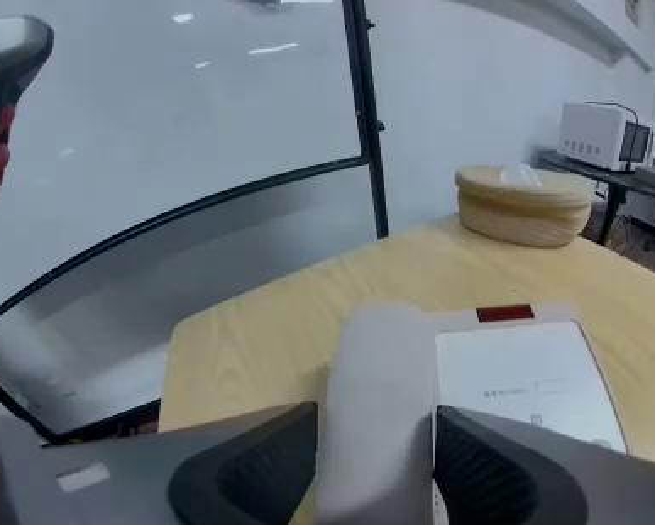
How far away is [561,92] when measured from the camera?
0.89 metres

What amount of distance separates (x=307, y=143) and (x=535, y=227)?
418mm

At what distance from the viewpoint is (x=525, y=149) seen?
3.256ft

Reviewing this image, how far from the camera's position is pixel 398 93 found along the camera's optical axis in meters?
0.76

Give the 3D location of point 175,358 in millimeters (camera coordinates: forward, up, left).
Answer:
(300, -115, 198)

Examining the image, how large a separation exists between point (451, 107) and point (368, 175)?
42.5cm

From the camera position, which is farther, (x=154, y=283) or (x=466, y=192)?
(x=154, y=283)

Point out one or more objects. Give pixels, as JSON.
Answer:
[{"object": "grey handset", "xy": [376, 422]}]

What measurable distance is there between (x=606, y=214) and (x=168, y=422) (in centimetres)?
165.3

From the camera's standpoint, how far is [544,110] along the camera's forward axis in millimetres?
916

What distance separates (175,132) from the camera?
40.3 centimetres

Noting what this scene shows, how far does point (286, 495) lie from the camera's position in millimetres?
68

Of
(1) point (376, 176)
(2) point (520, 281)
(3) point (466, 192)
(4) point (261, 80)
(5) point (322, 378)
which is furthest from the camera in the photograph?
(1) point (376, 176)

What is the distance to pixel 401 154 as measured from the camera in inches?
33.66

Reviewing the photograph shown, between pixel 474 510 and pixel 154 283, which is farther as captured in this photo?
pixel 154 283

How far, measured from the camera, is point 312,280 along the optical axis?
37.0 cm

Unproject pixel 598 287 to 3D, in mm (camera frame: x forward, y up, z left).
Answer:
(202, -21, -320)

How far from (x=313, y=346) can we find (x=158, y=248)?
0.70 m
